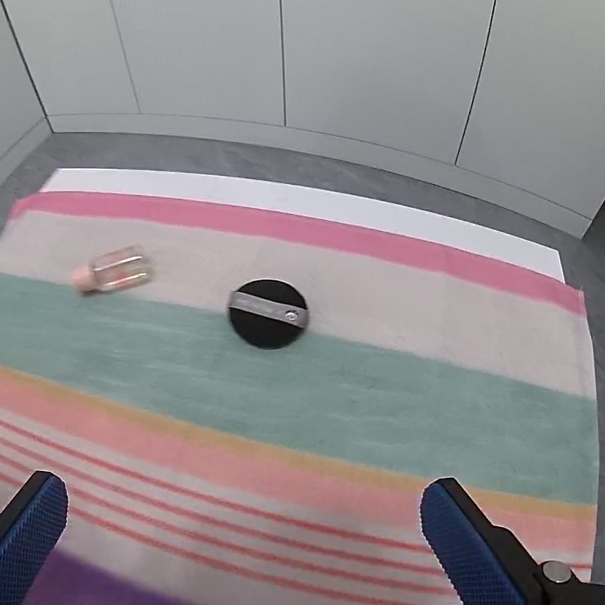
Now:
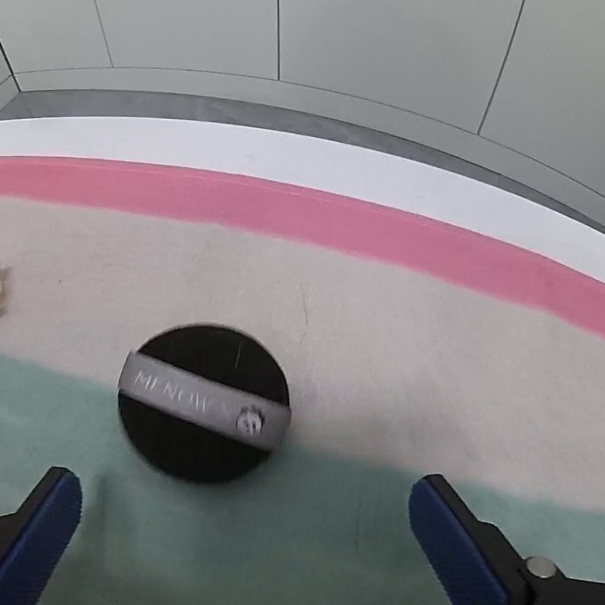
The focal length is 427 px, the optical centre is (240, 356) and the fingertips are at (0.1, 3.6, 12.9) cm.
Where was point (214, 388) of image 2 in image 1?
[274, 303]
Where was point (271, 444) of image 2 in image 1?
[302, 325]
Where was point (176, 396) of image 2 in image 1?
[257, 307]
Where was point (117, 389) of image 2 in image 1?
[226, 307]
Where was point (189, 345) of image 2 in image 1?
[260, 287]
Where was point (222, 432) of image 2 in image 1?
[279, 320]
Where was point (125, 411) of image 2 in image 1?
[233, 315]
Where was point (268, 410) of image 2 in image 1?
[299, 311]
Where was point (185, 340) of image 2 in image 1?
[258, 286]
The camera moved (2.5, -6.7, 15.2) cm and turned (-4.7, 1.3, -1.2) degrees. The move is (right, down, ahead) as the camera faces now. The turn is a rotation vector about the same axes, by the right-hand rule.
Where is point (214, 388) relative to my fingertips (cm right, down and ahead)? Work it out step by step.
Same point in image 1: (274, 303)
Lens distortion: small
Without the rotation = (274, 303) rotated by (4.7, -1.3, 1.2) degrees = (266, 268)
Parallax in y = 268 - 388 = -120 px
Pixels from centre = 268 - 356 = -88 px
Depth = (focal length * move down - pixels from centre * move ahead) / parallax = (427 * (-6.7) - (-88) * 15.2) / (-120) = (-2860.9 - (-1337.6)) / (-120) = -1523.3 / (-120) = 12.7 cm
Right of the camera = (x - centre x) * depth / focal length = (214 - 240) * 12.7 / 427 = -0.8 cm
Down from the camera = (y - centre y) * depth / focal length = (388 - 356) * 12.7 / 427 = 1.0 cm
From the fingertips = (right, down, depth) - fingertips = (-0.8, 1.0, 12.7) - (0.1, 3.6, 12.9) = (-0.9, -2.6, -0.2) cm
Between the fingers? no
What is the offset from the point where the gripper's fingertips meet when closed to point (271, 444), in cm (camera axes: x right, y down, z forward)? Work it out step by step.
Same point in image 1: (302, 325)
Lens distortion: small
Without the rotation = (302, 325) rotated by (4.7, -1.3, 1.2) degrees = (294, 291)
Parallax in y = 291 - 444 = -153 px
Pixels from centre = 291 - 356 = -65 px
Depth = (focal length * move down - pixels from centre * move ahead) / parallax = (427 * (-6.7) - (-65) * 15.2) / (-153) = (-2860.9 - (-988)) / (-153) = -1872.9 / (-153) = 12.2 cm
Right of the camera = (x - centre x) * depth / focal length = (271 - 240) * 12.2 / 427 = 0.9 cm
Down from the camera = (y - centre y) * depth / focal length = (444 - 356) * 12.2 / 427 = 2.5 cm
From the fingertips = (right, down, depth) - fingertips = (0.9, 2.5, 12.2) - (0.1, 3.6, 12.9) = (0.8, -1.1, -0.7) cm
Between the fingers? maybe
